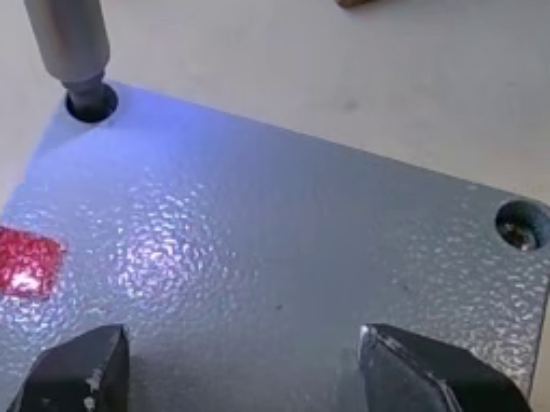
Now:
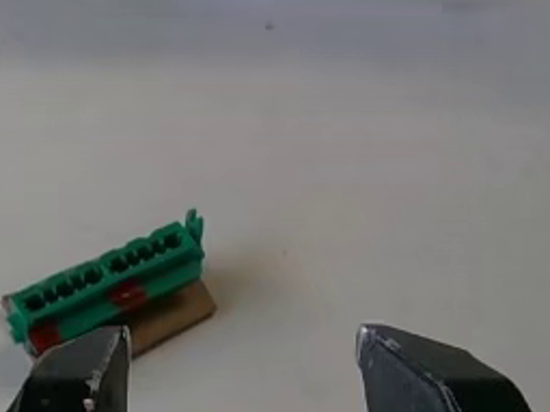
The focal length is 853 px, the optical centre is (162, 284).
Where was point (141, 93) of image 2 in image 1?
out of view
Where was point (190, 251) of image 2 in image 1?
out of view
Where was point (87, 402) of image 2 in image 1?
on the gripper
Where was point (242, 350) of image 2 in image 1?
out of view
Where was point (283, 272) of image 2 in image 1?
out of view
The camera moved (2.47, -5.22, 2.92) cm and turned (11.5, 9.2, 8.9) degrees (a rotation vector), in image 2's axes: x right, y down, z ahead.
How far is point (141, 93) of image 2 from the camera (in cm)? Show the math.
Match in image 1: out of view, so can't triangulate
Depth by eye ≈ 25.0 cm
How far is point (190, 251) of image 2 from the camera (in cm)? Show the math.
Match in image 1: out of view, so can't triangulate
Depth by eye ≈ 19.5 cm
